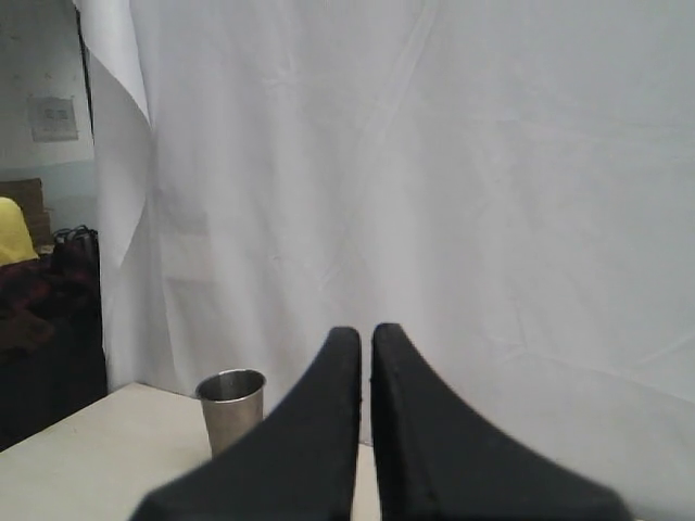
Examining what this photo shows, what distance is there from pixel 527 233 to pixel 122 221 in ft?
2.21

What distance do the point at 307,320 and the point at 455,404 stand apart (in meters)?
0.71

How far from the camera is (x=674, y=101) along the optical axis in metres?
0.57

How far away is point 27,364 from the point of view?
0.90 meters

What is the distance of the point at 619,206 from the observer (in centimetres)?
59.8

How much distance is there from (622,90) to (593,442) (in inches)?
16.03

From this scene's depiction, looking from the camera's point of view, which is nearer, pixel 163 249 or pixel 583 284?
pixel 583 284

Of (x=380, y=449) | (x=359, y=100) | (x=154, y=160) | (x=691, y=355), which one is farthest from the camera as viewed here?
(x=154, y=160)

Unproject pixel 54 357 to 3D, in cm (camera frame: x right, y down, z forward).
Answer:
(-50.9, 20.7, 94.4)

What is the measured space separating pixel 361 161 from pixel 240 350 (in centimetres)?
36.5

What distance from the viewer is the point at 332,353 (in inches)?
3.93

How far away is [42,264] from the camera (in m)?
1.16

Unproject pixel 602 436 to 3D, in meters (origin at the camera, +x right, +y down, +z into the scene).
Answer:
(0.302, 0.234, 0.638)

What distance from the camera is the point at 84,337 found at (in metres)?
1.01

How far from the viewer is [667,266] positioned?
0.58m

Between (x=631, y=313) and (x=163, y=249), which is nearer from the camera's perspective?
(x=631, y=313)

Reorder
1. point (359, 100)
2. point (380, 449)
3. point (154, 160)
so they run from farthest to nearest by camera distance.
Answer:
1. point (154, 160)
2. point (359, 100)
3. point (380, 449)

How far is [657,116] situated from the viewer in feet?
1.89

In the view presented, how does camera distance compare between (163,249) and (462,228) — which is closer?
(462,228)

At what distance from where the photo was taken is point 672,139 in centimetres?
57.2

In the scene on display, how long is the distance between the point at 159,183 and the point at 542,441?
2.242 ft

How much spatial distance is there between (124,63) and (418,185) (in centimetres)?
53.0

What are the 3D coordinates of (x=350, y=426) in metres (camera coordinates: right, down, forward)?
(0.001, 0.027, 0.077)
